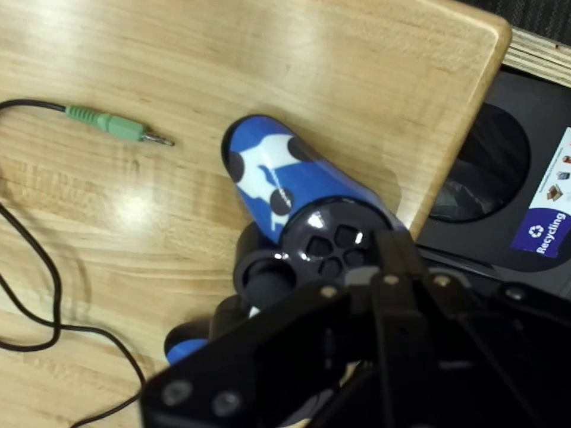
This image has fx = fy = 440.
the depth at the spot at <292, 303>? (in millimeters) 113 mm.
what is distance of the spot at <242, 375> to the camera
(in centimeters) 8.9 cm.
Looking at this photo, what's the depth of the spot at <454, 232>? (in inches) 28.0 in.
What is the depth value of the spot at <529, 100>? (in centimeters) 60.3 cm.
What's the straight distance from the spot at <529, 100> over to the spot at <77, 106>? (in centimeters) 60.5 cm.
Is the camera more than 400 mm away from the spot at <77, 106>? No.
